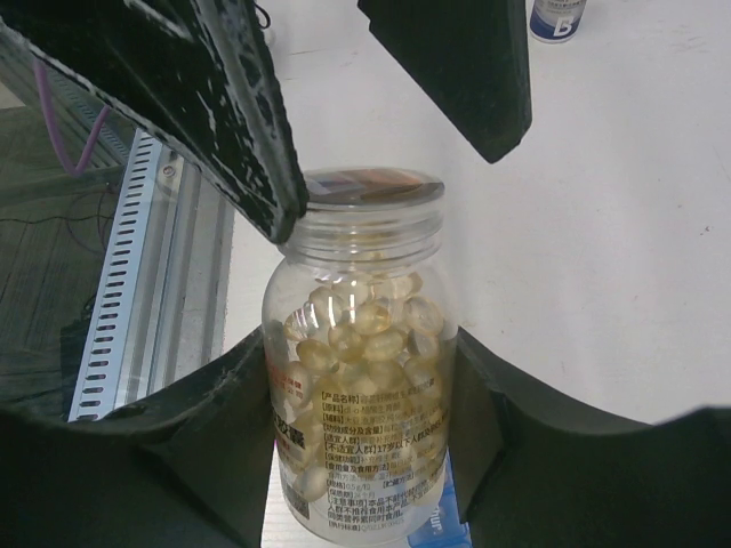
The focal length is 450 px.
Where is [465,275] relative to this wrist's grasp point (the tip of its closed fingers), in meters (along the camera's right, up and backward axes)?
(0.084, 0.019, -0.223)

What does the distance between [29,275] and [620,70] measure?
4.805ft

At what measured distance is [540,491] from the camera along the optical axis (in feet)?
0.21

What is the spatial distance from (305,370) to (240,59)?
6.3 centimetres

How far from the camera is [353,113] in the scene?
0.46 meters

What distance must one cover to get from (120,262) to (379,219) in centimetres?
41.2

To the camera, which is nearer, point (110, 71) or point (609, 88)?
point (110, 71)

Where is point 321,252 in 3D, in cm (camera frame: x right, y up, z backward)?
(-0.9, 0.5, -9.2)

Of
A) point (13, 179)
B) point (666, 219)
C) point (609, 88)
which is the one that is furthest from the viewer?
point (13, 179)

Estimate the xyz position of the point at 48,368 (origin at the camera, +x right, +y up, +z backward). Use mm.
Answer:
(-812, -232, -1120)

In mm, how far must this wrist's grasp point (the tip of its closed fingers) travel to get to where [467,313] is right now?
225

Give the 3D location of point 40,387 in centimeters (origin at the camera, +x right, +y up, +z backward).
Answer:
(-81.6, -27.6, -109.8)

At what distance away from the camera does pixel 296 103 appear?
47.9cm

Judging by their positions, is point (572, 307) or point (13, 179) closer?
point (572, 307)

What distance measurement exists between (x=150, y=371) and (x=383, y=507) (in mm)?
320

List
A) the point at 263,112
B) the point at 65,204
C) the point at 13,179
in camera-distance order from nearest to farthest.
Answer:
the point at 263,112 → the point at 65,204 → the point at 13,179

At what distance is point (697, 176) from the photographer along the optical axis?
1.275 ft

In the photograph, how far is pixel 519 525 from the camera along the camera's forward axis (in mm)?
75

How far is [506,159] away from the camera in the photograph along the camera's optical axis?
41.9 cm

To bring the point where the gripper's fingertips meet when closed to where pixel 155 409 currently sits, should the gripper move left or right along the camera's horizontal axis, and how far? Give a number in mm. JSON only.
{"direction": "left", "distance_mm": 35}

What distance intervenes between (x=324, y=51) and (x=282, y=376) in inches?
19.56

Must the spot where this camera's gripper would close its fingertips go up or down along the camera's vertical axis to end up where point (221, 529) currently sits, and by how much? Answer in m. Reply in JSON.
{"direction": "down", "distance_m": 0.030}

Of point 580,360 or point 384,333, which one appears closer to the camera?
point 384,333

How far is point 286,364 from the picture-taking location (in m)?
0.10

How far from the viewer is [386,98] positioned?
46.8 cm

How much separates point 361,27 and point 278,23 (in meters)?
0.11

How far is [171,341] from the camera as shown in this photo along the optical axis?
381 millimetres
